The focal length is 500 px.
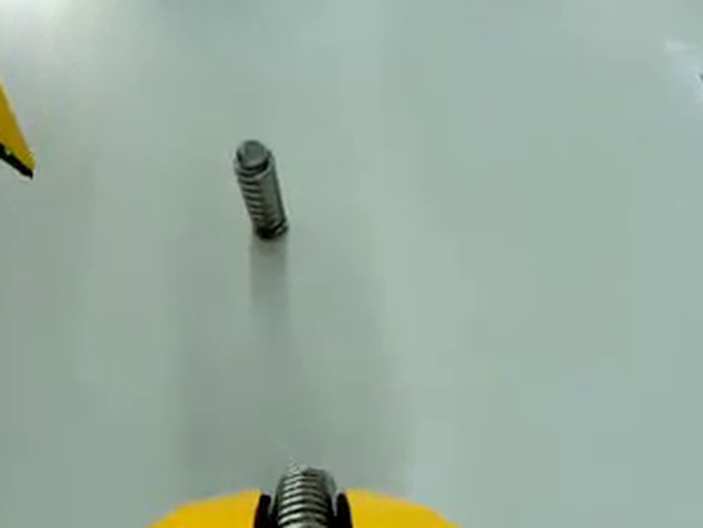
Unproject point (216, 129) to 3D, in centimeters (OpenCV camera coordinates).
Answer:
(-7.2, -7.2, 25.0)

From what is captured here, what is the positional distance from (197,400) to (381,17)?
252mm

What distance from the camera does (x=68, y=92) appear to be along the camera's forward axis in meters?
0.266

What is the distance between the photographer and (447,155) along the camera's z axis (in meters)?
0.244

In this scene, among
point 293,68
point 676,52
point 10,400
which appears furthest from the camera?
point 676,52

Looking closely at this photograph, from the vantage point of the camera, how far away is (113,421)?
187 millimetres

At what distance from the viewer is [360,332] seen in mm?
206

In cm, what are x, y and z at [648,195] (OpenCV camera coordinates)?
(16.7, -3.8, 23.9)

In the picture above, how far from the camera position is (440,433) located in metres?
0.189

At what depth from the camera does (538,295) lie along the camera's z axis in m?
0.214

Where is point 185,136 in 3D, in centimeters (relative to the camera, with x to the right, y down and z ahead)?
(-8.8, -6.9, 24.8)

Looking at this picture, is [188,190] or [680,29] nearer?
[188,190]

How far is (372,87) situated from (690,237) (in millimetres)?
200

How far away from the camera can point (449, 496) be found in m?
0.179

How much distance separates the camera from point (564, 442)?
187 mm

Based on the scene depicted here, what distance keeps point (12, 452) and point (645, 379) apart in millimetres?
298

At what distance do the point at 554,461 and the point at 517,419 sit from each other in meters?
0.026

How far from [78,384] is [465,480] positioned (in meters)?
0.173

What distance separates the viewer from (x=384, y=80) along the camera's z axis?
0.265 metres

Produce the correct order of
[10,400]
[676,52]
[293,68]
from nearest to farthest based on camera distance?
1. [10,400]
2. [293,68]
3. [676,52]

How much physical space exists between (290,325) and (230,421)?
48mm

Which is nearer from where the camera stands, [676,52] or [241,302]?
[241,302]

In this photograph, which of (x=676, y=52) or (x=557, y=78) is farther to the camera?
(x=676, y=52)
